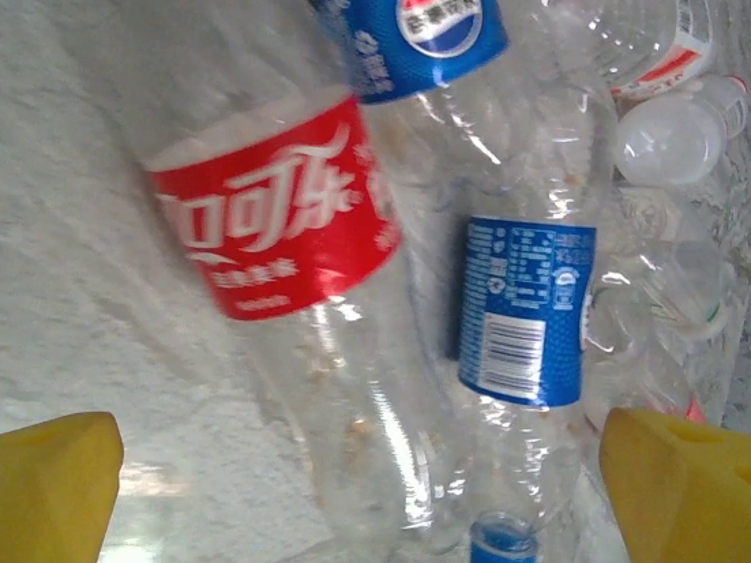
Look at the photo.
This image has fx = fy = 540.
left or right of the jaws: the red-label bottle at (274, 225)
left
vertical offset of the red-label bottle at (274, 225) from the tool axis in the gripper's own frame?
up: 1.8 cm
How far must I push the gripper forward so the fingertips line up with the red-label bottle at (274, 225)?
5.0 cm
